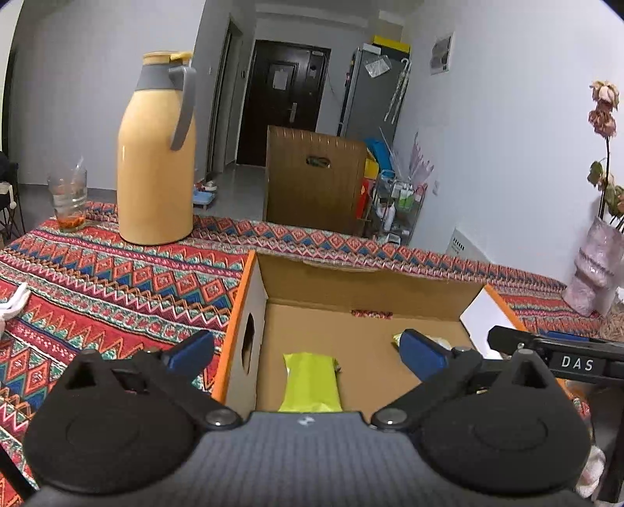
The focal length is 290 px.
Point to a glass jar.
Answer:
(69, 201)

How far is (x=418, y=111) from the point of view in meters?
2.121

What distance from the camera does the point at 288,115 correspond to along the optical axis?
4.199m

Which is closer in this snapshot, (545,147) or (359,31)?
(545,147)

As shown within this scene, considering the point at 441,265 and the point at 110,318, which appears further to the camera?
the point at 441,265

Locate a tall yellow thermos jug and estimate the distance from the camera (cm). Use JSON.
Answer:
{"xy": [156, 156], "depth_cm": 36.7}

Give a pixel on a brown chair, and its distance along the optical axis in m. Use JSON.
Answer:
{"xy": [314, 181], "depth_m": 1.060}

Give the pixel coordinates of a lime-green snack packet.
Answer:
(310,384)

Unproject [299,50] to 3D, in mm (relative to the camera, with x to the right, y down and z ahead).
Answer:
(-129, -3253, 3661)

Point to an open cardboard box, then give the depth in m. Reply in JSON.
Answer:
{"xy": [363, 285], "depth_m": 0.356}

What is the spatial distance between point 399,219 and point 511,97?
120.7cm

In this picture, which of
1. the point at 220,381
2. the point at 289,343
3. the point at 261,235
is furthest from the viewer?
the point at 261,235

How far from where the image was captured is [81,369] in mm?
69

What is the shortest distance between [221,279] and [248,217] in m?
2.289

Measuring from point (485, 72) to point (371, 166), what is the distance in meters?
1.391

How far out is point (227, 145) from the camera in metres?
3.962

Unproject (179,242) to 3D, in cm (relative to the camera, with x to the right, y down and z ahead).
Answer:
(-21.4, -3.0, 45.6)

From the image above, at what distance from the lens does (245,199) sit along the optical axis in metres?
3.043

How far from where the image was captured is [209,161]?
336.3cm

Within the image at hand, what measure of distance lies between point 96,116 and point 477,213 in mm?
3263

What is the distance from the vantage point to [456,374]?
0.077m

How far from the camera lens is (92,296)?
29.2 cm
